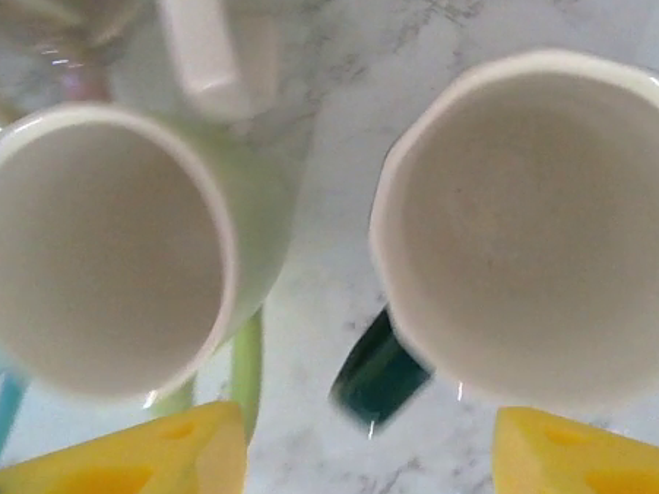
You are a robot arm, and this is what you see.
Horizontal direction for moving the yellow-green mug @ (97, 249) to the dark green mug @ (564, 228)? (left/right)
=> right
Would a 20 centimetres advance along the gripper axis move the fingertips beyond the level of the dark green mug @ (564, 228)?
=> yes
